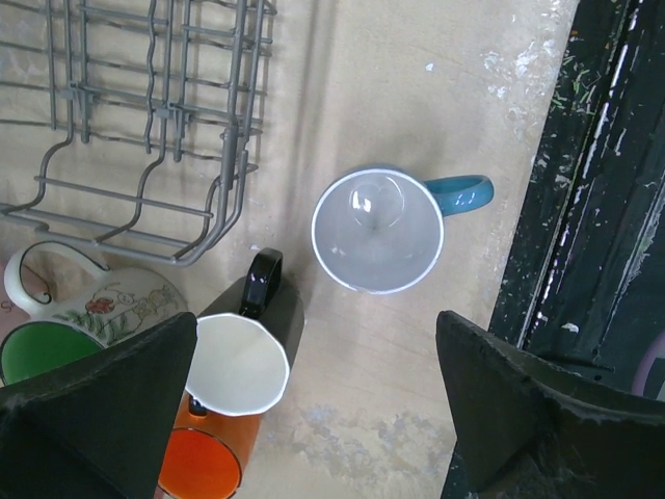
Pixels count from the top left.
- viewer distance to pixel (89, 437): 8.3 centimeters
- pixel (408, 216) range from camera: 34.4 centimeters
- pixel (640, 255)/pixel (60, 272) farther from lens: pixel (60, 272)
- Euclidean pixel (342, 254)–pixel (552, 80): 20.8 centimeters
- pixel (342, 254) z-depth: 29.2 centimeters
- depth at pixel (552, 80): 30.5 centimeters
